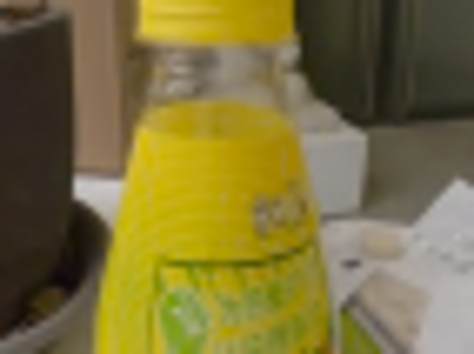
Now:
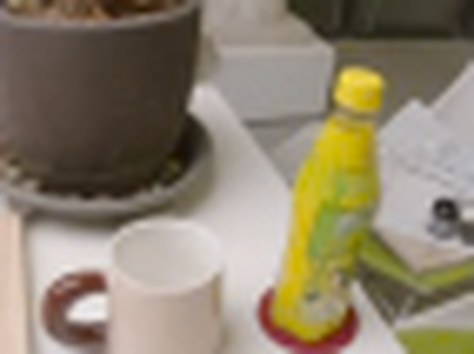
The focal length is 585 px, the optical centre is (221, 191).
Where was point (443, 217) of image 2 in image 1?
out of view
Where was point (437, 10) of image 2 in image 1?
out of view
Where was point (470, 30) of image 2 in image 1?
out of view
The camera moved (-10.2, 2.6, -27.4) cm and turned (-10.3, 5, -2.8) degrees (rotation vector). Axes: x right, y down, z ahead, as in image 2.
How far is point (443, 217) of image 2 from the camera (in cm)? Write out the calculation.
In image 1: out of view, so can't triangulate
Estimated depth ≈ 105.6 cm
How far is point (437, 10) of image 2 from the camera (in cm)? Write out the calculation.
In image 1: out of view, so can't triangulate
Estimated depth ≈ 363.3 cm
